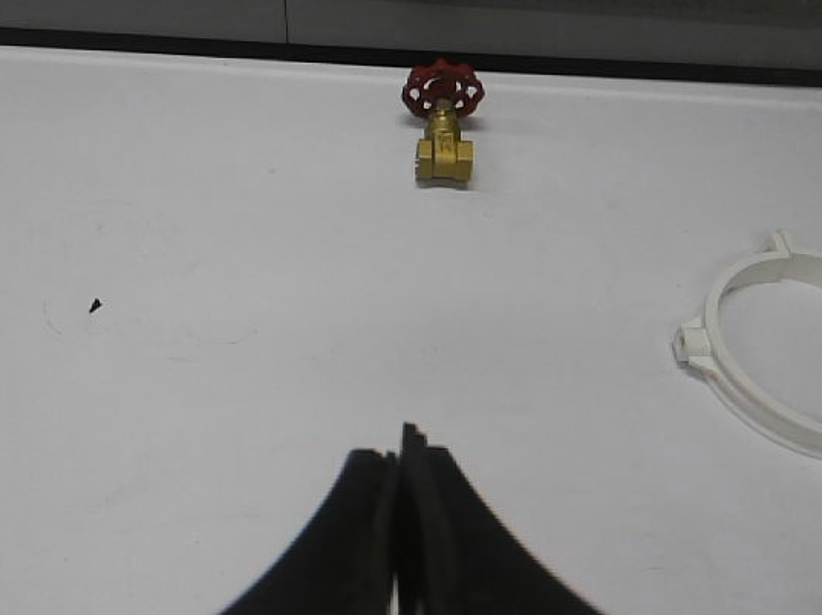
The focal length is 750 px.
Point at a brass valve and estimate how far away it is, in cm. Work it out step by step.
Location: (441, 92)
Edge pixels: (439, 178), (444, 61)
Span in pixels = √((444 − 439)² + (178 − 61)²) = 117 px
Physical span ≈ 7.3 cm
Depth = focal length × physical span ÷ span in pixels = 750 × 7.3 ÷ 117 = 46.8 cm
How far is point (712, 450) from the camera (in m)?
0.37
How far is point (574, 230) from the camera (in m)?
0.45
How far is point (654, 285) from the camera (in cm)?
43.1
